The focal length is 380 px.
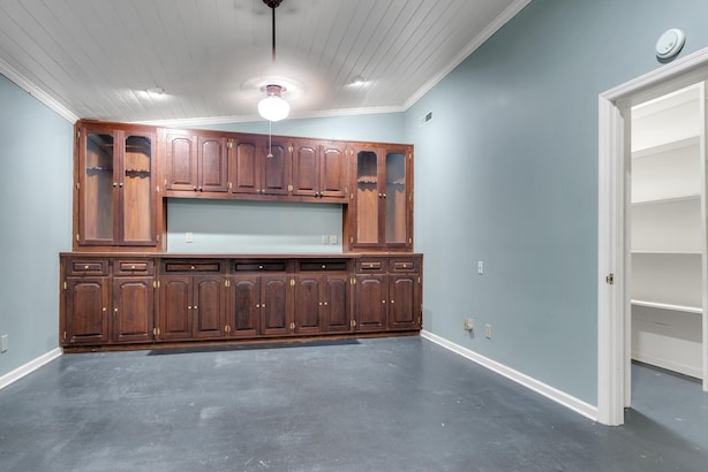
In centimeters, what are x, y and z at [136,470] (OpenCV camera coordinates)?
(-104, 113, 179)

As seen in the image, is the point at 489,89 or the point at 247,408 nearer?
the point at 247,408

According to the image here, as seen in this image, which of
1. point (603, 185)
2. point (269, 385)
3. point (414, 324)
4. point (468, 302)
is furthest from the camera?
point (414, 324)

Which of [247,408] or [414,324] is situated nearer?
[247,408]

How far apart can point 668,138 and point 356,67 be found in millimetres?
2922

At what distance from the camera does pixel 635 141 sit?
368cm

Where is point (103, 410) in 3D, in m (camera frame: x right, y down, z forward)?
(-1.64, 1.14, 2.43)

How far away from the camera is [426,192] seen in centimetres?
451

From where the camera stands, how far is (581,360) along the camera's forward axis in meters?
2.43

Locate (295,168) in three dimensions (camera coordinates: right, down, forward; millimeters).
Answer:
(-707, -817, 4537)

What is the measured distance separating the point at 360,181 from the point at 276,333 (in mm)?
2100

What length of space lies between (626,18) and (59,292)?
5.10 metres

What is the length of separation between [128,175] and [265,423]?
328 cm

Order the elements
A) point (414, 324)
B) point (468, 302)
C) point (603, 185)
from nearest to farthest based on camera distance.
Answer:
point (603, 185), point (468, 302), point (414, 324)

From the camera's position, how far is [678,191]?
3372 millimetres

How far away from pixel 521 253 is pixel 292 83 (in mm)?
2775

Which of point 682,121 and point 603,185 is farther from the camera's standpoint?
point 682,121

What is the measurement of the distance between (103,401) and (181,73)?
276 cm

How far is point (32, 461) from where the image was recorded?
6.10ft

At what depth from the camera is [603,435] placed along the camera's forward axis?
7.00ft

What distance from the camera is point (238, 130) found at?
468cm

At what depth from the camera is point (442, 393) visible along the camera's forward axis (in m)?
2.77

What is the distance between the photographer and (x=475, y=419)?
92.4 inches
